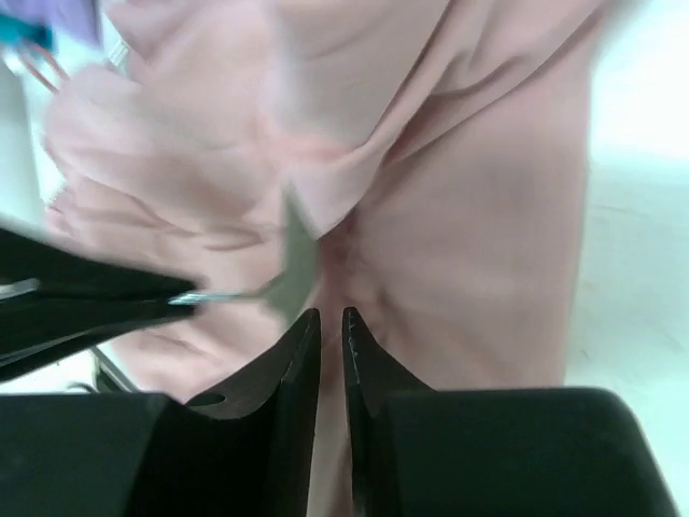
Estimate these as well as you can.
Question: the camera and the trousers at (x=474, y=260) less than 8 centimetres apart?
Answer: no

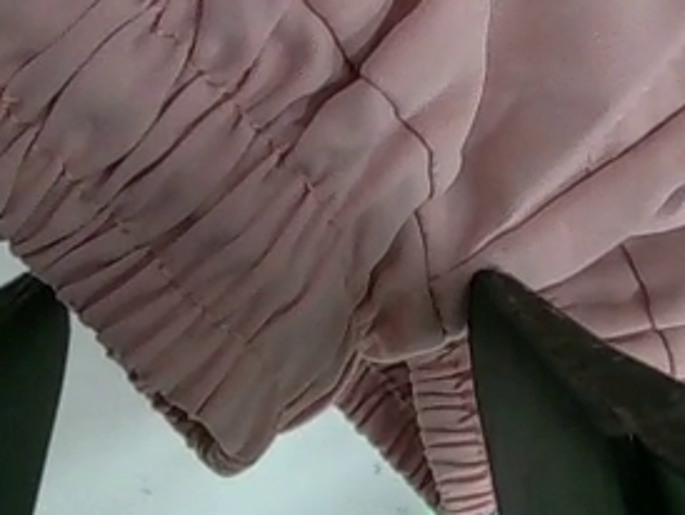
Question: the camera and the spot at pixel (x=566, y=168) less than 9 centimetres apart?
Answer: no

